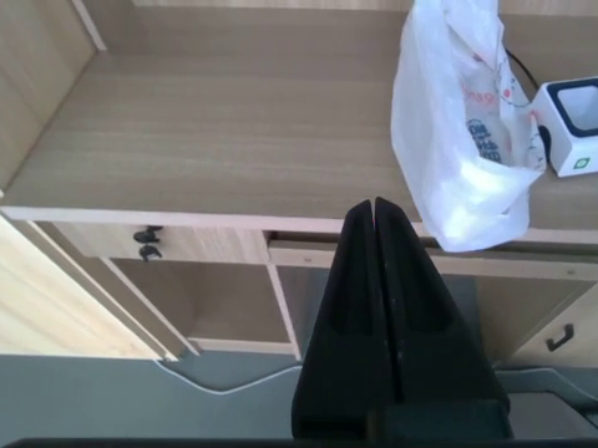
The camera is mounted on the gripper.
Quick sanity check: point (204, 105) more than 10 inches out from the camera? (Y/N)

Y.

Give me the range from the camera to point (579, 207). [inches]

18.8 inches.

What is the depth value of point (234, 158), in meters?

0.552 meters.

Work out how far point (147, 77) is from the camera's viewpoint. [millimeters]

663 millimeters.

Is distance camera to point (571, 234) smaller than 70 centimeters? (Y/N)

Y.

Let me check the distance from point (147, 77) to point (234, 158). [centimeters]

23.3 centimeters.

